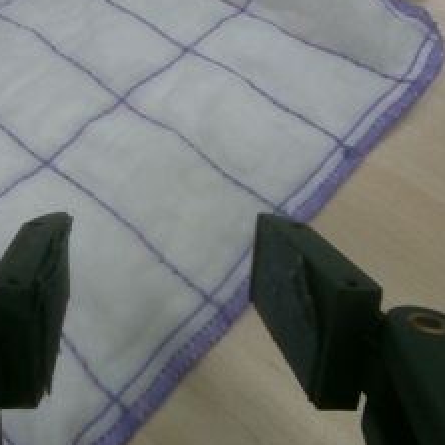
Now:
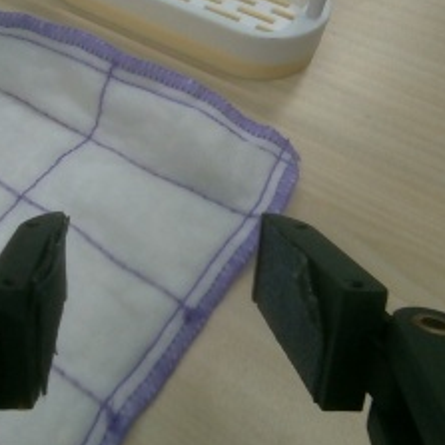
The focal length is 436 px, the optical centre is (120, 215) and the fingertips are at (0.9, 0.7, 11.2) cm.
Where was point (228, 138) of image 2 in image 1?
[384, 12]
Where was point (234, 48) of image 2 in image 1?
out of view
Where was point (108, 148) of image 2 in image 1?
[263, 19]
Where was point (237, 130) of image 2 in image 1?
[391, 7]
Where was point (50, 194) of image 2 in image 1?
[214, 50]
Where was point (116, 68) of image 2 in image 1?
out of view
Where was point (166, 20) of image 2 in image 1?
out of view
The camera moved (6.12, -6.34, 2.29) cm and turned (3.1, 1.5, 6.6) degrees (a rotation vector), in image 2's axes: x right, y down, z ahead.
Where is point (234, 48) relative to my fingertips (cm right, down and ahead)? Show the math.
In image 1: out of view, so can't triangulate
Depth ≈ 21.3 cm
Right of the camera = (x - centre x) × depth / focal length = (234 - 120) × 21.3 / 436 = 5.6 cm
Down from the camera = (y - centre y) × depth / focal length = (48 - 215) × 21.3 / 436 = -8.2 cm
From the fingertips = (right, down, depth) - fingertips = (5.6, -8.2, 21.3) - (0.9, 0.7, 11.2) = (4.7, -8.9, 10.1) cm
Would the fingertips close on that exact spot? no
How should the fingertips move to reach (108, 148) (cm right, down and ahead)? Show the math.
In image 1: (263, 19)
Lens distortion: small
Without the rotation = (263, 19) rotated by (-3.1, -1.5, -6.6) degrees = (226, 34)
Disparity in x = 226 - 108 = 118 px
Pixels from centre = 226 - 120 = 106 px
Depth = (focal length × move right - pixels from centre × move ahead) / disparity = (436 × 6.12 - 106 × 2.29) / 118 = (2668.32 - 242.74) / 118 = 2425.58 / 118 = 20.6 cm
Right of the camera = (x - centre x) × depth / focal length = (108 - 120) × 20.6 / 436 = -0.6 cm
Down from the camera = (y - centre y) × depth / focal length = (148 - 215) × 20.6 / 436 = -3.2 cm
From the fingertips = (right, down, depth) - fingertips = (-0.6, -3.2, 20.6) - (0.9, 0.7, 11.2) = (-1.5, -3.9, 9.4) cm
Would the fingertips close on that exact spot? no
